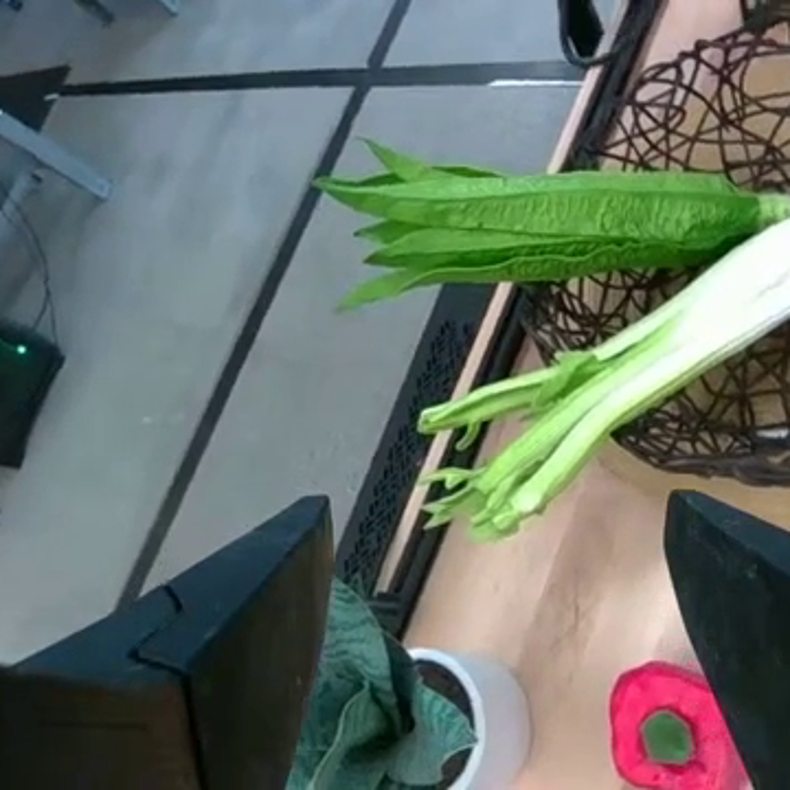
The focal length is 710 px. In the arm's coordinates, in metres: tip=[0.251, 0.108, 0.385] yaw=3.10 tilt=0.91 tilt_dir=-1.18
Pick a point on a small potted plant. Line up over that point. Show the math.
Small potted plant: pixel (380, 703)
Going straight down, the gripper lands at: (768, 687)
Offset right in the image ≈ -0.186 m
Offset up in the image ≈ -0.009 m
Image right, in the arm's axes = (cos(yaw), sin(yaw)) = (cos(3.10), sin(3.10)) = (-0.999, 0.042)
Image up, in the arm's axes = (-sin(yaw), cos(yaw)) = (-0.042, -0.999)
Move = offset right × image right + offset up × image up = -0.186 × (-0.999, 0.042) + (-0.009) × (-0.042, -0.999) = (0.186, 0.001) m
New position = tip + move = (0.251, 0.108) + (0.186, 0.001) = (0.437, 0.109) m
Length of the move = √(0.186² + 0.001²) = 0.186 m
Lined up to begin with (within 0.02 m)? 0.186 ≥ 0.02, so no
